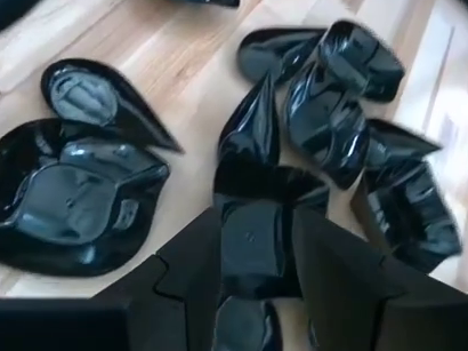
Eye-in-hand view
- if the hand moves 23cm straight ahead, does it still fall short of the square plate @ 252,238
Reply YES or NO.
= NO
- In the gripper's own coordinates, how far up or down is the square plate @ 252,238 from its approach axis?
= down 8.0cm
